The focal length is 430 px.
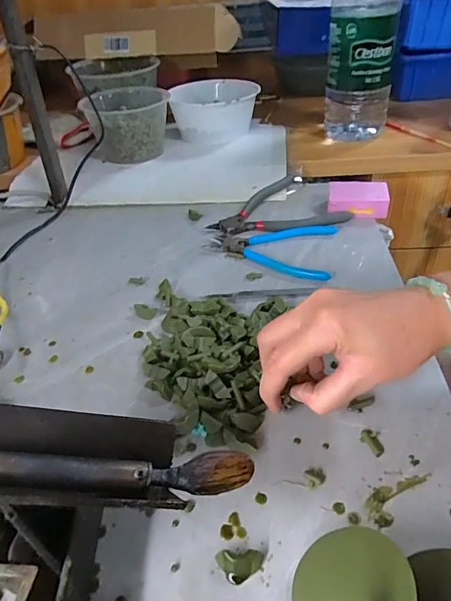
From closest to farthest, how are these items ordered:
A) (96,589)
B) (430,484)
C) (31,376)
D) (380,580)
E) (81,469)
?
1. (380,580)
2. (81,469)
3. (96,589)
4. (430,484)
5. (31,376)

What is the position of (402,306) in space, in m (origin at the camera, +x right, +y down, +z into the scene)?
(0.116, 0.004, 0.282)

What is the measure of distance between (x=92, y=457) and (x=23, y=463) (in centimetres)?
3.2

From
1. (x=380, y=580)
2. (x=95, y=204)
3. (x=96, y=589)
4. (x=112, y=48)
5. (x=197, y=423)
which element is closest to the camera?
(x=380, y=580)

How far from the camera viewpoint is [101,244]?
559 mm

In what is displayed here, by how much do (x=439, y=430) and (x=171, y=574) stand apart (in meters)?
0.201

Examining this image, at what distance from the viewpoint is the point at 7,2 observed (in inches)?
20.77

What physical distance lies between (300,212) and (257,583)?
0.434 m

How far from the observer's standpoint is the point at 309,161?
0.687 m

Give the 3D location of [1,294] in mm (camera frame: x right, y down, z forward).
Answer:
(-246, -7, 473)

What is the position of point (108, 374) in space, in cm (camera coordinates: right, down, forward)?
(-10.2, 6.5, 37.7)

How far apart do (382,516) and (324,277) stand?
241 mm

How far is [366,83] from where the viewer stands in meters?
0.672

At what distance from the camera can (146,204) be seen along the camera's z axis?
0.627m

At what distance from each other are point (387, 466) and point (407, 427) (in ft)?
0.119

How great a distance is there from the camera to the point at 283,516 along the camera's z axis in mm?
270

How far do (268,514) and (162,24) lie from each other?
3.218 feet

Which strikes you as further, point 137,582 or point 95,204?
point 95,204

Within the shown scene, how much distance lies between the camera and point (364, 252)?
1.592 ft

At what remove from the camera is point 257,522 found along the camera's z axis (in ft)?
0.881

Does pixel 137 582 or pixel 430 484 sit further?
pixel 430 484

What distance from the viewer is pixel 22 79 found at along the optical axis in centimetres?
57.1

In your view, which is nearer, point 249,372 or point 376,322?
point 376,322
